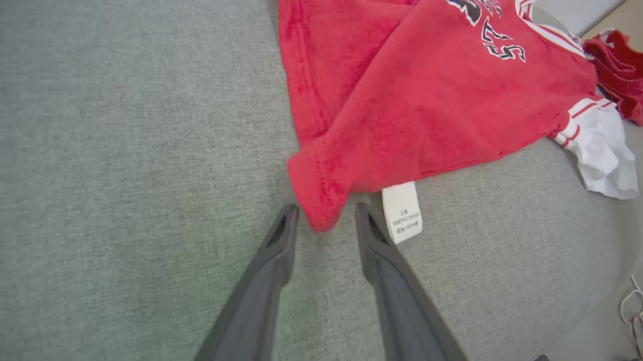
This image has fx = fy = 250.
[request] I'd like the distance from the camera to the point at (408, 178). Use a full sentence.
[reply] The range from the camera to the point at (408, 178) is 132 mm.
[request] Tell me which of the point at (457, 225) and the point at (142, 103) is more distant from the lens. Use a full sentence.
[reply] In this photo, of the point at (457, 225) and the point at (142, 103), the more distant one is the point at (457, 225).
[request] From where this photo was taken, how far away is the point at (314, 60)? Use a full sentence.
[reply] The depth of the point at (314, 60) is 150 mm.
[request] What is the distance between the camera and the point at (495, 115)? Use a full sentence.
[reply] The distance between the camera and the point at (495, 115) comes out to 170 mm.
[request] the depth at the point at (87, 164)? Use a full sentence.
[reply] The depth of the point at (87, 164) is 99 mm.
[request] Find the real distance, not the image one, between the point at (408, 178) and the point at (87, 164). Use a full sentence.
[reply] The real-world distance between the point at (408, 178) and the point at (87, 164) is approximately 146 mm.
